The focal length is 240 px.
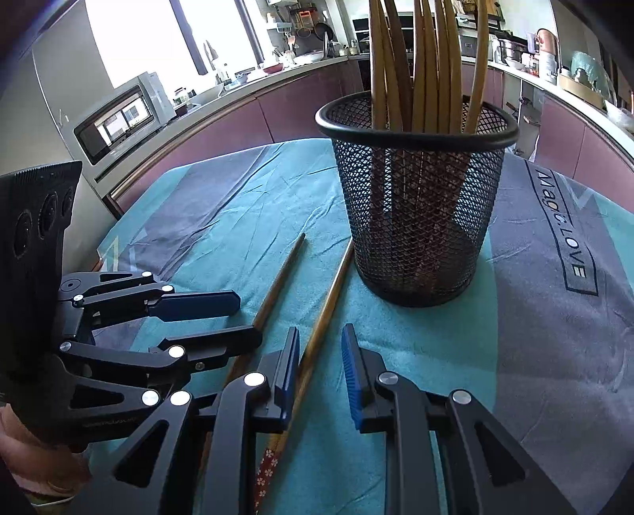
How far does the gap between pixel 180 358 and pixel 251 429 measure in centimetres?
4.9

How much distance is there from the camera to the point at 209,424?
6.2 cm

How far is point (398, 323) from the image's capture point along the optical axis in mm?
128

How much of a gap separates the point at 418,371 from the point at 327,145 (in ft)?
0.87

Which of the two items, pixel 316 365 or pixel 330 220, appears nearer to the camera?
pixel 316 365

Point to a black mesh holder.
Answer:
(416, 222)

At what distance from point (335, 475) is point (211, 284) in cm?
16.0

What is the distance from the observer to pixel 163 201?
325mm

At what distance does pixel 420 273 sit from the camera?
113mm

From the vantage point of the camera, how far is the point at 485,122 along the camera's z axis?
83 millimetres

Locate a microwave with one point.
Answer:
(119, 119)

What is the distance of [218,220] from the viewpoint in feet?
0.77

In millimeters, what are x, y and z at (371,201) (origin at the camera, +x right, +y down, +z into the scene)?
(21, -30, 95)

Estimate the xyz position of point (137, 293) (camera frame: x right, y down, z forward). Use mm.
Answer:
(-107, 12, 114)

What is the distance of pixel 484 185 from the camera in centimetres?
7.4

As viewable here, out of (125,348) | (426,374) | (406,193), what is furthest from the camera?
(125,348)

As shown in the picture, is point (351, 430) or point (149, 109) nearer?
point (351, 430)

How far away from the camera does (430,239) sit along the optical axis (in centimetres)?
9.5

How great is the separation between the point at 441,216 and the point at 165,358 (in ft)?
0.41
